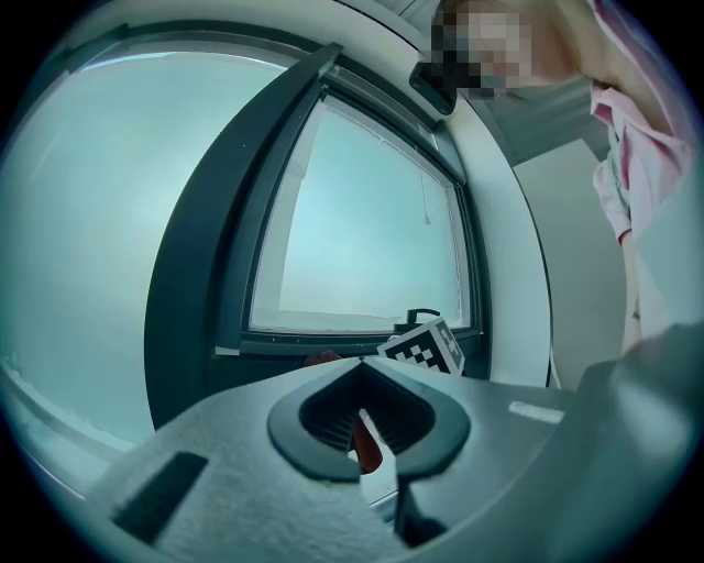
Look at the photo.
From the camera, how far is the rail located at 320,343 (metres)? In camera coordinates, the rail located at 320,343 has a depth of 0.266 metres.
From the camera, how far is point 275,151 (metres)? In camera coordinates, point 275,151 has a depth of 0.250 metres.
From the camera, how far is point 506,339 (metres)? In camera coordinates, point 506,339 has a depth of 0.546 metres.
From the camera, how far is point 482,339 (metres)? In camera coordinates, point 482,339 has a depth of 0.589 metres.
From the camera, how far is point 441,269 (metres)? In camera coordinates, point 441,269 has a depth of 0.618 metres.
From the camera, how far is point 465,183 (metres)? In camera coordinates, point 465,183 has a depth of 0.744 metres.
